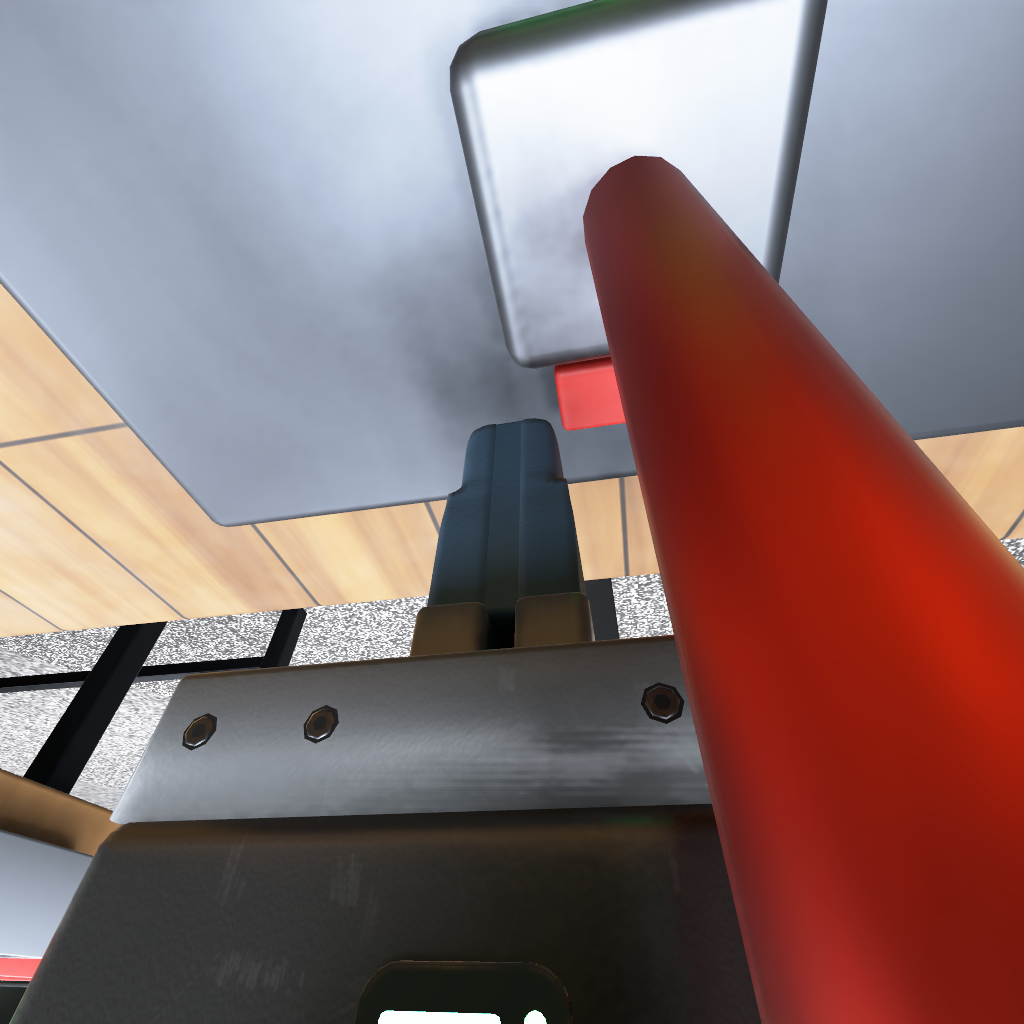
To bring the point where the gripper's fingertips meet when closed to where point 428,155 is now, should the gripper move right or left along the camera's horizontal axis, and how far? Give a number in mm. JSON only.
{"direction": "left", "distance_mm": 21}

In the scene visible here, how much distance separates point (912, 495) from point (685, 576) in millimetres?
13

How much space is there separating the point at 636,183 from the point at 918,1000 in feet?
0.298

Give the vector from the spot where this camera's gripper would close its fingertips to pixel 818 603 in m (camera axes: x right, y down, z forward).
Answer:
(0.012, 0.013, -0.106)

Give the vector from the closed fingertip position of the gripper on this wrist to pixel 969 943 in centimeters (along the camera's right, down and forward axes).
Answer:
(1.2, 2.2, -11.5)

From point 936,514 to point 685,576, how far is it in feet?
0.045

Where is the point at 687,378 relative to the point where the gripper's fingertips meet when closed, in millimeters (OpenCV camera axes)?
(12, -3, -89)

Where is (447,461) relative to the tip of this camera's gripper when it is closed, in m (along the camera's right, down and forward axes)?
(-0.024, -0.009, 0.036)

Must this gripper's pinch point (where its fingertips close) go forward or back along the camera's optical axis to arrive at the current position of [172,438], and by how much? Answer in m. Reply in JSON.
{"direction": "forward", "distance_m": 0.032}

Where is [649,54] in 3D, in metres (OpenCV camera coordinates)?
(0.021, -0.071, 0.079)

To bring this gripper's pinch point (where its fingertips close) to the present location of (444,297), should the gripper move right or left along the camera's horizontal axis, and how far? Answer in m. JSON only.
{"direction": "left", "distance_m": 0.020}

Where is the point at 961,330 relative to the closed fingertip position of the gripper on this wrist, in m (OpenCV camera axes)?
(0.113, -0.039, 0.001)

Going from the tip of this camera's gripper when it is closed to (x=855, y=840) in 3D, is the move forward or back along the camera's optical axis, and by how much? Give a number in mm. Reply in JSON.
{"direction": "back", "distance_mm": 111}

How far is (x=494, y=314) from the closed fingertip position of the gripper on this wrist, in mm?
44

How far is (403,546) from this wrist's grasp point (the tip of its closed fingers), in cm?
14.5

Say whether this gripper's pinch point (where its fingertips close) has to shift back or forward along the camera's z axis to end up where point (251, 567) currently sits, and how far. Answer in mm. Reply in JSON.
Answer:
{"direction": "forward", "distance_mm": 146}

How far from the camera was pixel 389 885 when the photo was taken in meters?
0.051

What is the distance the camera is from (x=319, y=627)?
5.895 ft

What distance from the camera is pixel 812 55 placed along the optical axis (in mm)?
80

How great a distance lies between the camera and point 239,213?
0.381 feet
